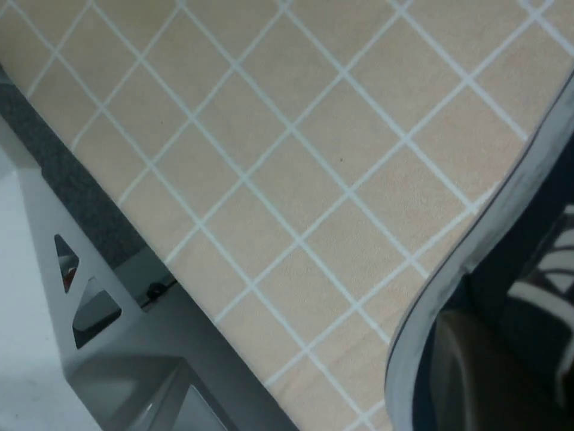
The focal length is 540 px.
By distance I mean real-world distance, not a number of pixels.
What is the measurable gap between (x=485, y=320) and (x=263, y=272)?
21.2cm

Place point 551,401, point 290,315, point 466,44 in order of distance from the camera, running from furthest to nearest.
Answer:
point 290,315, point 466,44, point 551,401

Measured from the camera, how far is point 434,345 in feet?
0.402

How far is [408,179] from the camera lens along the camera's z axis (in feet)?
0.937

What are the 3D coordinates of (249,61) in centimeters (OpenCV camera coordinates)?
(-2.1, -8.6, 30.4)

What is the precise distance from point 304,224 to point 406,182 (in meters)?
0.059

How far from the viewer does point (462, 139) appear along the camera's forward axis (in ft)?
0.906

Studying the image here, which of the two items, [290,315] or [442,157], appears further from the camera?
[290,315]

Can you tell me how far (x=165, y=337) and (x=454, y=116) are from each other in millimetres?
418

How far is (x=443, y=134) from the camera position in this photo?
0.278 meters

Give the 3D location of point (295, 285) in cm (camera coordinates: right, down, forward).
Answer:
(0.5, 4.0, 31.1)

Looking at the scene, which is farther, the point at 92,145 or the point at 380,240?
the point at 92,145

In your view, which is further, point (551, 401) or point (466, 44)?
point (466, 44)

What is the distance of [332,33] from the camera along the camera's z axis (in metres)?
0.288

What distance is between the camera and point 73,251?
0.449 meters

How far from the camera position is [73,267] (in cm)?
46.5

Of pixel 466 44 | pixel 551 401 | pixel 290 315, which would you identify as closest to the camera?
pixel 551 401

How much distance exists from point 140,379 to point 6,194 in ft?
0.819

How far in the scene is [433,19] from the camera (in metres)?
0.274

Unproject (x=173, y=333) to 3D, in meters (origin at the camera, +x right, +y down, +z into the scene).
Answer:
(-0.126, 0.131, 0.592)

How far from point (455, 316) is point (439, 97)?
0.186m

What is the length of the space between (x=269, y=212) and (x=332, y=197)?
37mm

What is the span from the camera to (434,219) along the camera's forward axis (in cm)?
28.4
